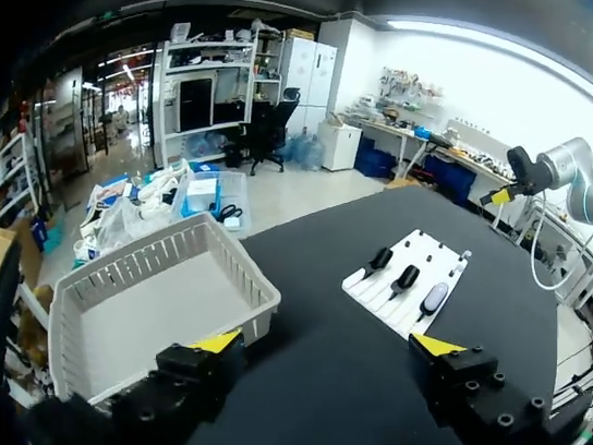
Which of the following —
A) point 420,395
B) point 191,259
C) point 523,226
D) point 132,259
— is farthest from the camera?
point 523,226

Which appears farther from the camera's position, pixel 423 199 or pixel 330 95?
pixel 330 95

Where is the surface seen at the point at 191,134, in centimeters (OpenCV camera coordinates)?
(-145.1, -121.4, 274.9)

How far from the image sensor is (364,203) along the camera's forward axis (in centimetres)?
64.5

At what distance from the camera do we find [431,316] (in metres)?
0.309

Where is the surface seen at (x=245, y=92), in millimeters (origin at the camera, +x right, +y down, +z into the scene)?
(-758, -1830, 2809)

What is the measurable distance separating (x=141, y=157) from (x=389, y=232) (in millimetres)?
4098

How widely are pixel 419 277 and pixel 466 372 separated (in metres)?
0.382

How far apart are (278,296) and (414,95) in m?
3.659

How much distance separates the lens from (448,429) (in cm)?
15.1

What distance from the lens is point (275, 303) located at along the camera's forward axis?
0.805 ft

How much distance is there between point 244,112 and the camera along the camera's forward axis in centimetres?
285.0

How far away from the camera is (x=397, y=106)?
3.040m

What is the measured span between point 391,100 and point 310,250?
141.74 inches

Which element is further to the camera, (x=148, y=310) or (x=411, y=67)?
(x=411, y=67)

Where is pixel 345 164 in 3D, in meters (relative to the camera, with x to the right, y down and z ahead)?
(0.648, -0.816, 3.063)

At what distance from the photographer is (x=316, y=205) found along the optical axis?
2.237 m

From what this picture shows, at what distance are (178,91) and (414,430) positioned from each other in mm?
3137

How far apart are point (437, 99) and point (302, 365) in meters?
3.562

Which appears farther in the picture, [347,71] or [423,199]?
[347,71]

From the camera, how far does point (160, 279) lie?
35.6 centimetres

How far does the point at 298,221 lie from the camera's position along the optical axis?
53.5 centimetres

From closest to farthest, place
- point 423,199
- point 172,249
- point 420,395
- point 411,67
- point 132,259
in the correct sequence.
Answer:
point 420,395 → point 132,259 → point 172,249 → point 423,199 → point 411,67
